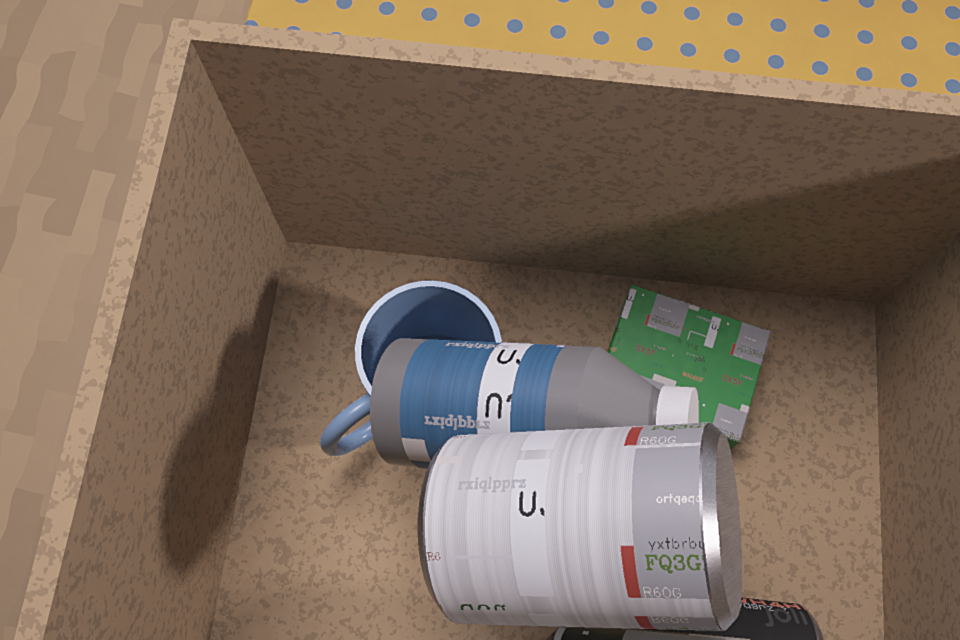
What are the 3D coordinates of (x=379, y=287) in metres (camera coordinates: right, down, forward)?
(-0.064, -0.021, 0.597)

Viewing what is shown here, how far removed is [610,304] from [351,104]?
0.759 ft

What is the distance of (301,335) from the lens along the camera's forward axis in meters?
0.586

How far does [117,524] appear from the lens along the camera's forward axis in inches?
14.87

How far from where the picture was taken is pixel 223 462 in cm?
51.8

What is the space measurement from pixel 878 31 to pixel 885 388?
0.269m

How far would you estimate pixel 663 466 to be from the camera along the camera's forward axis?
322 millimetres

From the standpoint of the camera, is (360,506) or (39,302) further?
(39,302)

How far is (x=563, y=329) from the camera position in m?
0.589

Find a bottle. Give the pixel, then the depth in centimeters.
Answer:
(507,394), 40.0 centimeters

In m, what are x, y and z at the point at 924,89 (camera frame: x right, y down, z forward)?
(0.310, -0.161, 0.650)

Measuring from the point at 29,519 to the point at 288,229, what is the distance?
0.864 m

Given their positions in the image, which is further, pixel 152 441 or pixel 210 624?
pixel 210 624

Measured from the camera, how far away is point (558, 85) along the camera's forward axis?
403 millimetres

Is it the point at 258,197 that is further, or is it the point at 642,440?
the point at 258,197

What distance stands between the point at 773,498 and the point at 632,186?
0.698 feet

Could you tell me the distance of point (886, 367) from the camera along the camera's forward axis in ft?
1.861

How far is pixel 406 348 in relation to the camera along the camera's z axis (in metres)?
0.434
